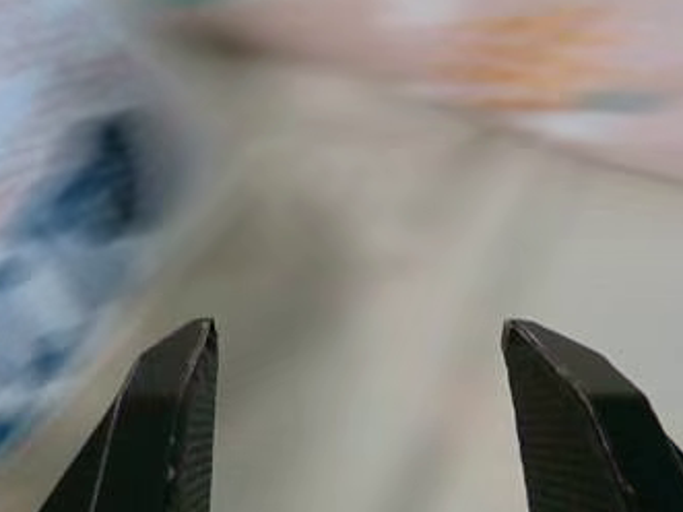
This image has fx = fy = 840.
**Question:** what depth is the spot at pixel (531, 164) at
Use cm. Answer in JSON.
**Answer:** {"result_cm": 32.2}

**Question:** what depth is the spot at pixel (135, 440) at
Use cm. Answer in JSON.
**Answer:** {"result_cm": 8.1}

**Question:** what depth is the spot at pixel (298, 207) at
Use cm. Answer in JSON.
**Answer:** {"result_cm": 29.4}

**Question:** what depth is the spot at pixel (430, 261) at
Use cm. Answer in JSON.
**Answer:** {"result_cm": 30.3}

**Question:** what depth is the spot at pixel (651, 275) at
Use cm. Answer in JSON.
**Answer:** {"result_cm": 32.8}

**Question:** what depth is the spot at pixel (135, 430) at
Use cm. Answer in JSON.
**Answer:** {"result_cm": 8.2}

